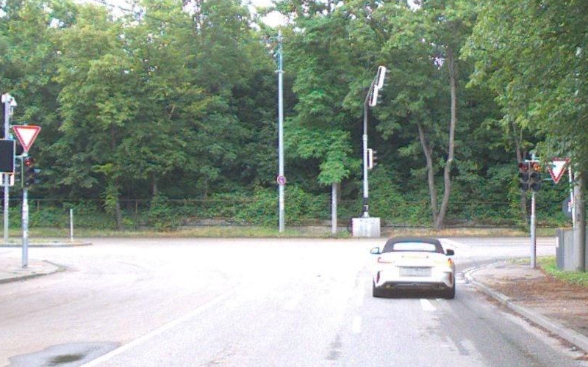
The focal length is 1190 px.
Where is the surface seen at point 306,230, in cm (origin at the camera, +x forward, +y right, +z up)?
(6248, 67, -238)

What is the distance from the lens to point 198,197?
208 ft

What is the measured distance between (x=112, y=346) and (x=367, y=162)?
4568 centimetres

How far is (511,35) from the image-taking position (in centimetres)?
2600

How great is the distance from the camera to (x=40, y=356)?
14982 millimetres

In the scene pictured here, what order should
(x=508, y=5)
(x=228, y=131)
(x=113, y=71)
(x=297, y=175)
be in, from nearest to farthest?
(x=508, y=5), (x=113, y=71), (x=297, y=175), (x=228, y=131)

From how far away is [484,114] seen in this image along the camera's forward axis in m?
63.1

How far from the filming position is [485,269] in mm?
37060

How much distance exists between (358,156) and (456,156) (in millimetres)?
5923

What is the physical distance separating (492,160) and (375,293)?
1508 inches

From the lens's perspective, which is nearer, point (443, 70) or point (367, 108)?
point (367, 108)

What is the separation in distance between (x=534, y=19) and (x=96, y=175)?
4151 centimetres

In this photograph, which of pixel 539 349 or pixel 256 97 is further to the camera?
pixel 256 97

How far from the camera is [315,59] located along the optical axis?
62.8 metres

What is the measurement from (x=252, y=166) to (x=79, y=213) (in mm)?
9286

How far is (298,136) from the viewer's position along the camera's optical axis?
62839 millimetres

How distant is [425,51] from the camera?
63441 mm

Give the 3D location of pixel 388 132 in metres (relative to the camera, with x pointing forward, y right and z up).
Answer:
(61.56, 4.90, 2.52)

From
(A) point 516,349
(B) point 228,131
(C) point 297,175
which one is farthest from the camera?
(B) point 228,131

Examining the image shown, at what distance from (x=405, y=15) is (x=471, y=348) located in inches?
1740

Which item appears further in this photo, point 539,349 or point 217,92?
point 217,92

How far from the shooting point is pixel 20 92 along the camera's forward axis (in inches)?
2431

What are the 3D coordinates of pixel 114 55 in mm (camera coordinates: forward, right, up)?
(59465, -8619, 5896)
